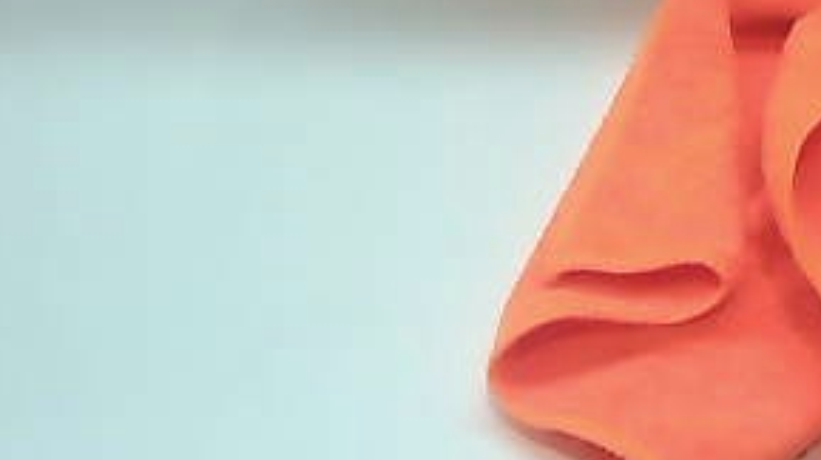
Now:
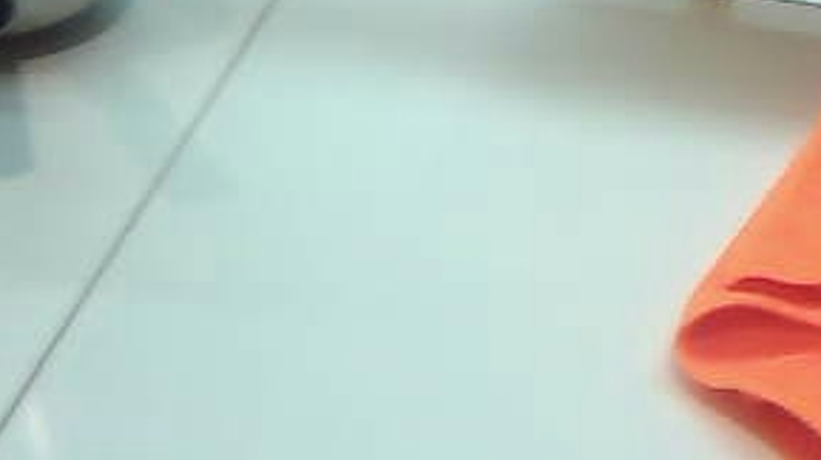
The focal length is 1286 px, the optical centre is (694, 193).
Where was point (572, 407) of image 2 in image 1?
out of view
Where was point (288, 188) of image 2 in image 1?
[17, 237]
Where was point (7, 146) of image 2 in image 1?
out of view
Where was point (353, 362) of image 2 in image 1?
out of view
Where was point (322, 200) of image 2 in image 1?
[60, 246]
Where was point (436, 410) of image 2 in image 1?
out of view
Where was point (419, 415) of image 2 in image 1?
out of view
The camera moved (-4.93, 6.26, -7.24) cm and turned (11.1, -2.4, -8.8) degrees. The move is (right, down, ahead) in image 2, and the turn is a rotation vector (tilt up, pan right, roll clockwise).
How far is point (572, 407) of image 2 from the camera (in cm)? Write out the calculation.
Same point in image 1: out of view, so can't triangulate
Estimated depth ≈ 40.7 cm
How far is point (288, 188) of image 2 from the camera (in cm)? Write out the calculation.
Same point in image 1: (17, 237)
Lens distortion: small
With the camera's turn undone = (17, 237) rotated by (-11.1, 2.4, 8.8) degrees = (55, 385)
Shift in x = 55 − 288 = -233 px
Pixels from centre = 55 − 694 = -639 px
Depth = (focal length × move right − pixels from centre × move ahead) ÷ shift = (1286 × (-4.93) − (-639) × (-7.24)) ÷ (-233) = (-6339.98 − 4626.36) ÷ (-233) = -10966.34 ÷ (-233) = 47.1 cm
